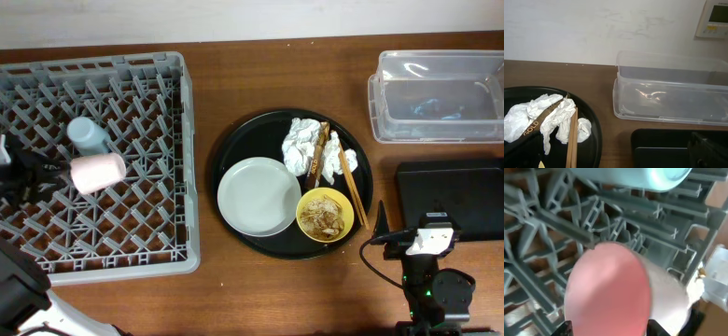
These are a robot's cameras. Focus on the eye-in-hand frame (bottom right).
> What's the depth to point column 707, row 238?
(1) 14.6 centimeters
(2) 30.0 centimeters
(2) 30.0 centimeters
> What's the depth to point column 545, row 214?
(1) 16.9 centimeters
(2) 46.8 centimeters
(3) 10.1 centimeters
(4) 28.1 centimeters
(1) 16.9 centimeters
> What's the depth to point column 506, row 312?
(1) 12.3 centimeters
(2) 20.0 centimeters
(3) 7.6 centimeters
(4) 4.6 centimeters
(2) 20.0 centimeters
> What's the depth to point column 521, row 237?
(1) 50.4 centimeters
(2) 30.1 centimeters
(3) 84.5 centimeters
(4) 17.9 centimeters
(4) 17.9 centimeters
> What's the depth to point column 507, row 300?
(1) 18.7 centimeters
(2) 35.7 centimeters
(1) 18.7 centimeters
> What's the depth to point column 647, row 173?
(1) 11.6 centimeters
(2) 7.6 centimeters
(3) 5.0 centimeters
(1) 11.6 centimeters
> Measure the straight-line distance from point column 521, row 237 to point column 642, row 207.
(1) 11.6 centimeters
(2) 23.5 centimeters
(1) 11.6 centimeters
